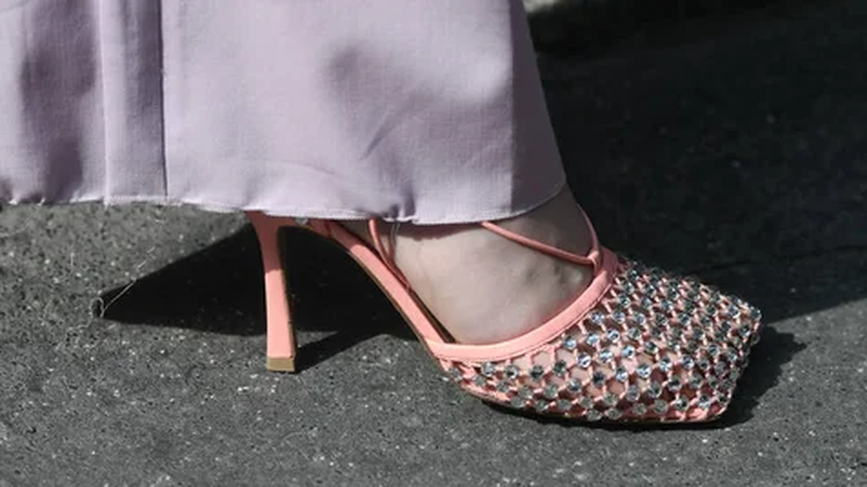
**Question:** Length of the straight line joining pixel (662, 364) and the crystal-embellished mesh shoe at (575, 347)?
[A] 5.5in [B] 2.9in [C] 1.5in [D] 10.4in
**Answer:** [C] 1.5in

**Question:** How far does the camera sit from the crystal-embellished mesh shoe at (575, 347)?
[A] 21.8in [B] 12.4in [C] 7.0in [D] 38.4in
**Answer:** [D] 38.4in

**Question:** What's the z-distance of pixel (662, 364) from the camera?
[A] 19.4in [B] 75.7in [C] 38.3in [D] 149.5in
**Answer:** [C] 38.3in

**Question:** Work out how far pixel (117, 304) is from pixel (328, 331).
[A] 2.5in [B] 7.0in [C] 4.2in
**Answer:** [C] 4.2in

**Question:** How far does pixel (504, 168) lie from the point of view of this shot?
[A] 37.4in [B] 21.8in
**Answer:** [A] 37.4in

